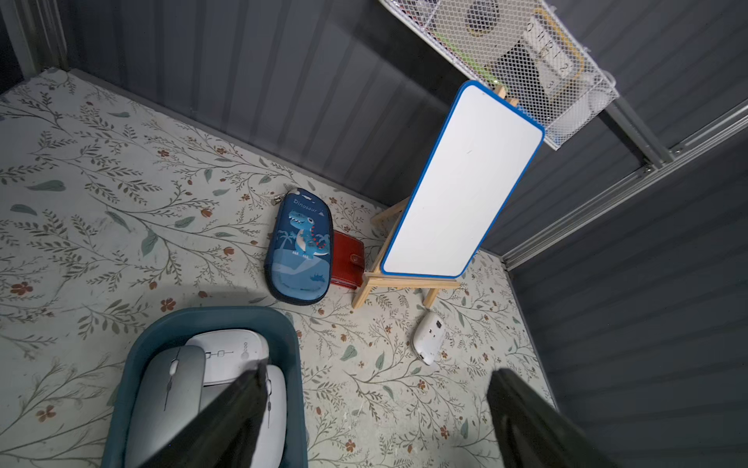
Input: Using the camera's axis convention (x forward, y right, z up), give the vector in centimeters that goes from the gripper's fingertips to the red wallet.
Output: (41.1, -4.7, -0.5)
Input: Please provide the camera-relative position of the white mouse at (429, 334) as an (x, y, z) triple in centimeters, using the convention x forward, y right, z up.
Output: (50.5, 10.9, -18.1)
